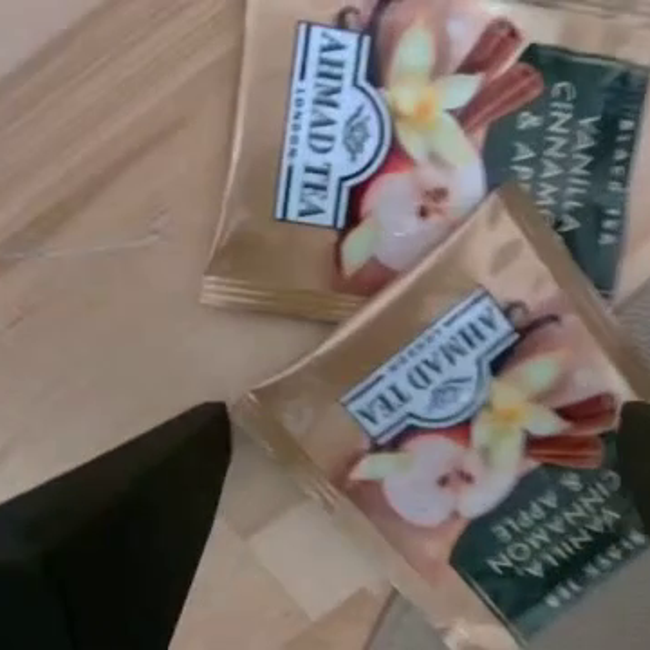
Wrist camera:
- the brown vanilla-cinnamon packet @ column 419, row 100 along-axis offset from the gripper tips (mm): 11
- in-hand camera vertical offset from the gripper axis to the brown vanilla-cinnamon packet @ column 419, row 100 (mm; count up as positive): 58
